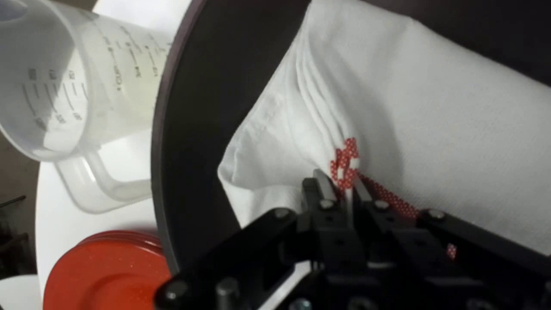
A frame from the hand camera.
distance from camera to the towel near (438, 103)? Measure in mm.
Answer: 152 mm from the camera.
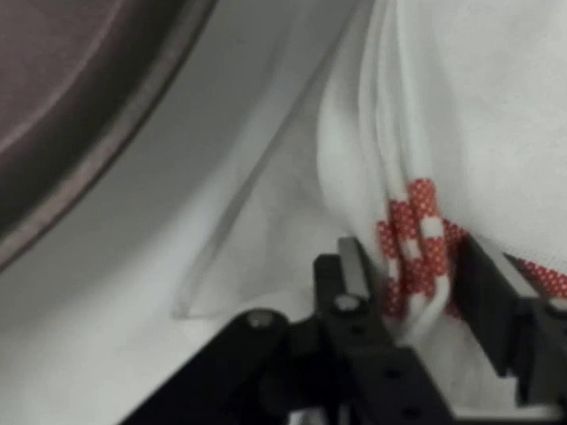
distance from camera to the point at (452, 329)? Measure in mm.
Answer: 157 mm from the camera.
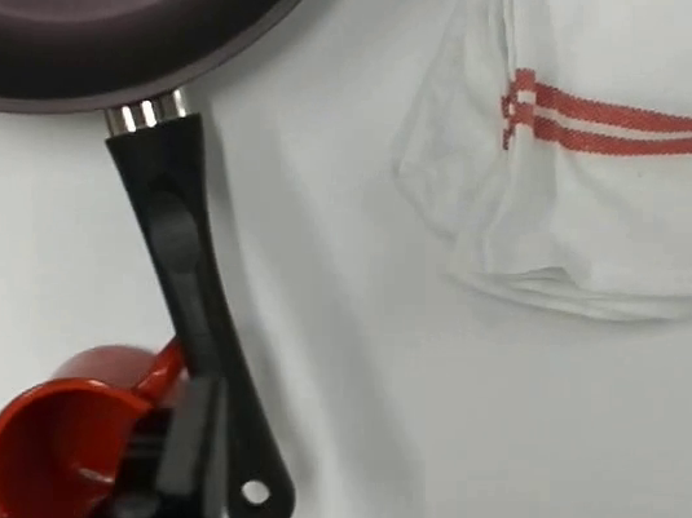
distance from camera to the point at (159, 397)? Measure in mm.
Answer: 414 mm from the camera.
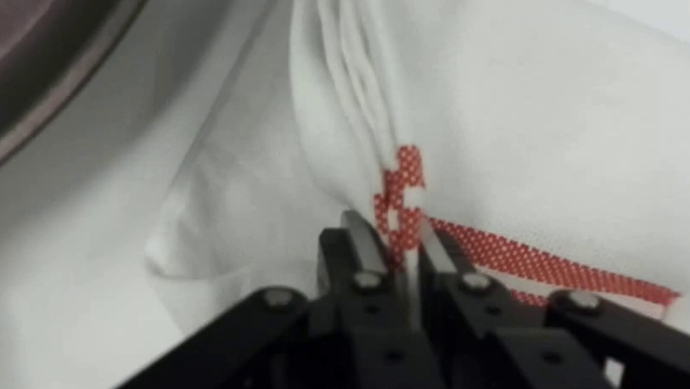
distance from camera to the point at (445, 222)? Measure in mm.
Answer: 174 mm from the camera.
